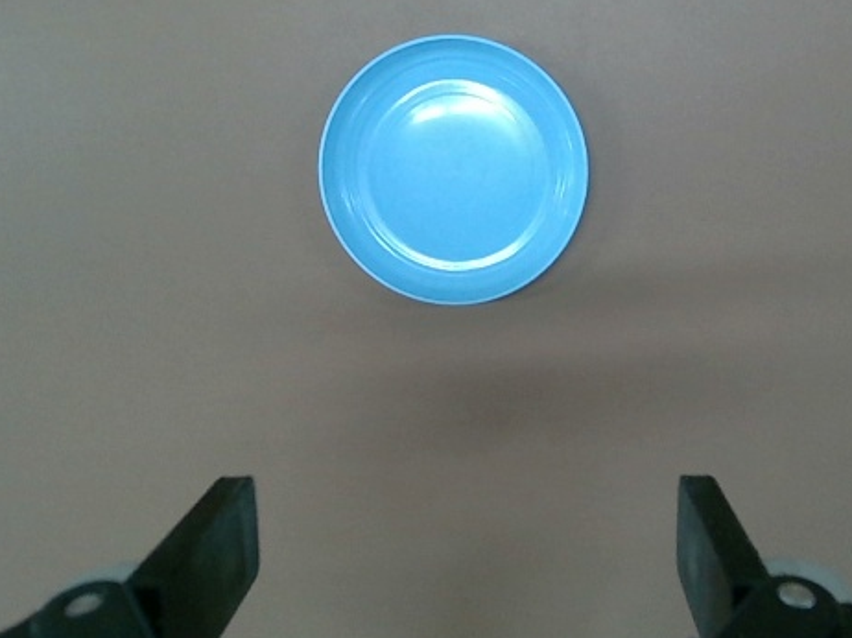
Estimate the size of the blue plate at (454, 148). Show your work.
Physical span: about 19.6 cm
Edges: (453, 35), (453, 303)
Span in pixels = 303 - 35 = 268 px
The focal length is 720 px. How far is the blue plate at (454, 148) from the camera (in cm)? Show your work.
Distance from the camera = focal length * physical span / span in pixels = 720 * 19.6 / 268 = 52.7 cm
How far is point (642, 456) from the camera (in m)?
0.570
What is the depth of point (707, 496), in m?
0.136
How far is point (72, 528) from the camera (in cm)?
59.7
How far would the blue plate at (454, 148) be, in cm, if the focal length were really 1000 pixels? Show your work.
Distance from the camera = focal length * physical span / span in pixels = 1000 * 19.6 / 268 = 73.1 cm
